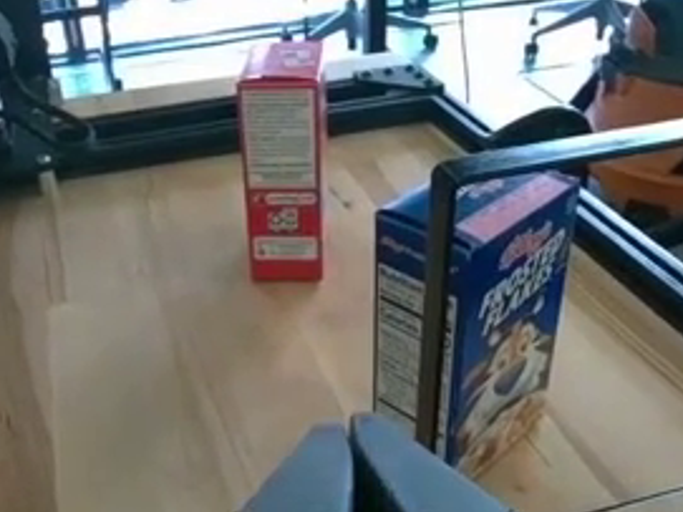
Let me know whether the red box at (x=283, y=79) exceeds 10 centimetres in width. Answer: No.
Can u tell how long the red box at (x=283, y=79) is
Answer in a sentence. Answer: From one end to the other, the red box at (x=283, y=79) is roughly 13 centimetres.
